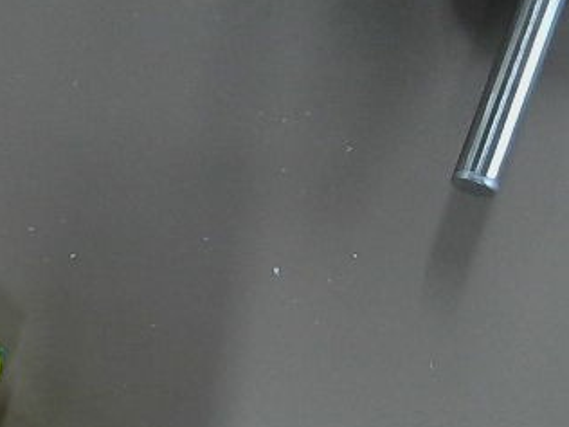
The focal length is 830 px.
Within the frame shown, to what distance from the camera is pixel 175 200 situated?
1.289 ft

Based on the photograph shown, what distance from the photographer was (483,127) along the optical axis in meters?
0.337

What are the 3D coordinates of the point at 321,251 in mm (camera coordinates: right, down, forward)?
(17, 18, 388)

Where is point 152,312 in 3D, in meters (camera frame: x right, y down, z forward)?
(-0.063, 0.047, 0.388)

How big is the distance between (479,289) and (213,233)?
0.125 m

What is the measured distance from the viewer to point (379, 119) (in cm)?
39.3

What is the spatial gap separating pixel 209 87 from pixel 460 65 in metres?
0.116

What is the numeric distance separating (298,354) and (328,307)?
2.6 cm

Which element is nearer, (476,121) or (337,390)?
(476,121)

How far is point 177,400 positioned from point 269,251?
0.082 m

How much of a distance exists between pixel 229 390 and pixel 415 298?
96mm

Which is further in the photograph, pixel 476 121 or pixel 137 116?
pixel 137 116

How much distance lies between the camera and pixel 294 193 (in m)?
0.391

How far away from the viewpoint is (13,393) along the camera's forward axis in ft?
1.269

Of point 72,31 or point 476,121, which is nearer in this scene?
point 476,121

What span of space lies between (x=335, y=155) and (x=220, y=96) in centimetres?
6.1

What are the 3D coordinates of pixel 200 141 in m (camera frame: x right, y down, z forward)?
(-0.040, -0.034, 0.395)

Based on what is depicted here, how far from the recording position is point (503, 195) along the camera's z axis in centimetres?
38.8

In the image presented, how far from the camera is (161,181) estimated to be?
39.4 centimetres

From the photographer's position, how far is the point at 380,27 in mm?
397

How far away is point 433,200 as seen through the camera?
0.389 meters
